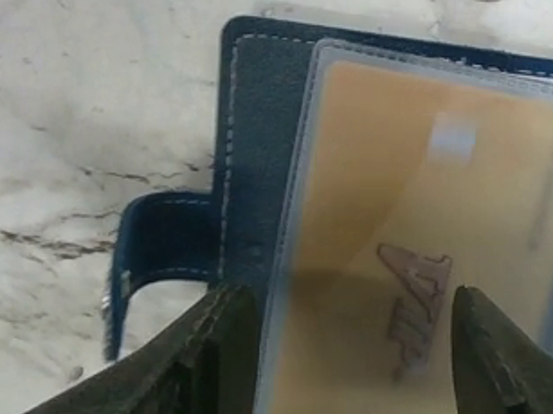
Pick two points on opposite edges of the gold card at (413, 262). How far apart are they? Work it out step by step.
Real size ≈ 5.7 cm
Edge pixels: (293, 240), (552, 288)
Size in the image = √((552 - 293)² + (288 - 240)²) = 263 px
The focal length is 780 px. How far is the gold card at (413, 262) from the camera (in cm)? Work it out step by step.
Depth = focal length · real size / size in the image = 780 · 5.7 / 263 = 16.9 cm
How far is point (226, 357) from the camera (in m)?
0.12
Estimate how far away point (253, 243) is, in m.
0.18
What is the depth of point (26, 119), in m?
0.18
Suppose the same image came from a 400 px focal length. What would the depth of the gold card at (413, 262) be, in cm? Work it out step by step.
Depth = focal length · real size / size in the image = 400 · 5.7 / 263 = 8.7 cm
